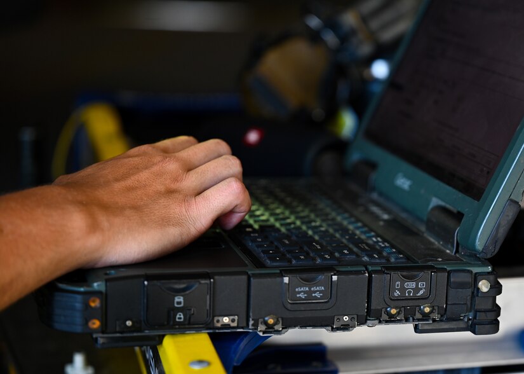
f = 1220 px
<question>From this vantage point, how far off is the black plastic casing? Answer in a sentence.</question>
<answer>It's 0.765 m away.</answer>
